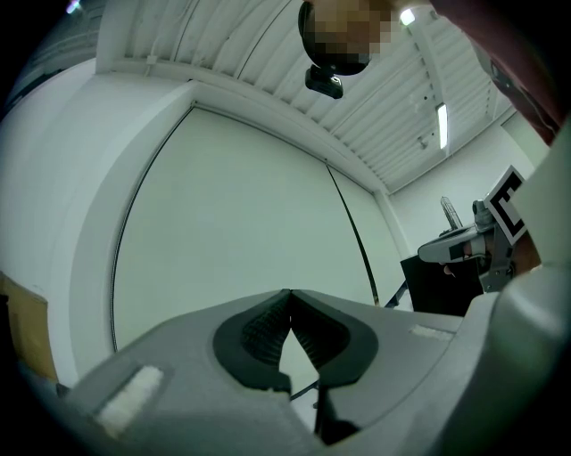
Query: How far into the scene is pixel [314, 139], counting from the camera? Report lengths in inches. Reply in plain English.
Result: Pixel [314, 139] is at a depth of 58.6 inches.
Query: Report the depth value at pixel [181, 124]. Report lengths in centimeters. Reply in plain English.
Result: Pixel [181, 124] is at a depth of 69.5 centimeters.
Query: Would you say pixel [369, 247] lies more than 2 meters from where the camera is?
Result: Nope.
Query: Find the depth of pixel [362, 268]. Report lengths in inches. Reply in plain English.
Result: Relative to the camera, pixel [362, 268] sits at a depth of 45.1 inches.
